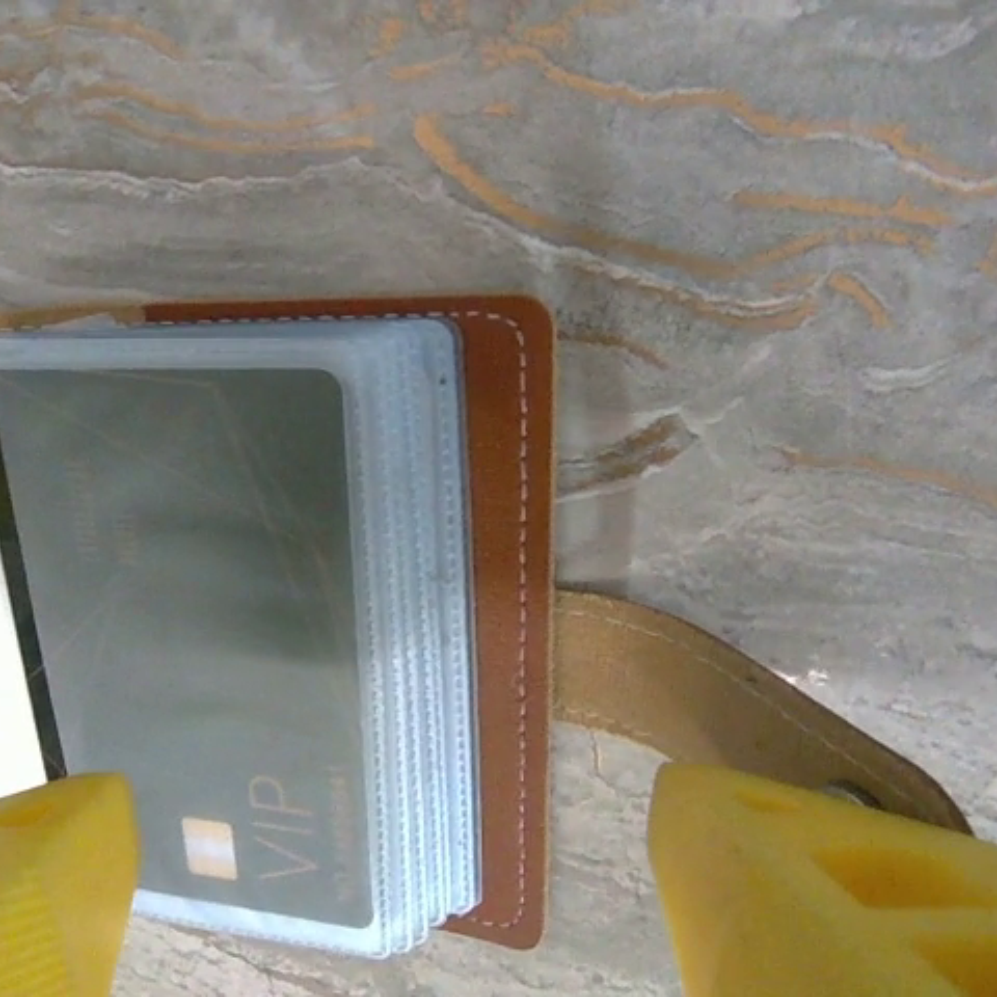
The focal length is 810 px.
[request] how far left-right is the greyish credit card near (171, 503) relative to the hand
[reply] Left: 1.2 inches.
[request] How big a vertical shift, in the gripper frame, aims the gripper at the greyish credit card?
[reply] Up: 1.0 inches.
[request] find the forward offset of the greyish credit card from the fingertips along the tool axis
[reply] 1.1 inches.
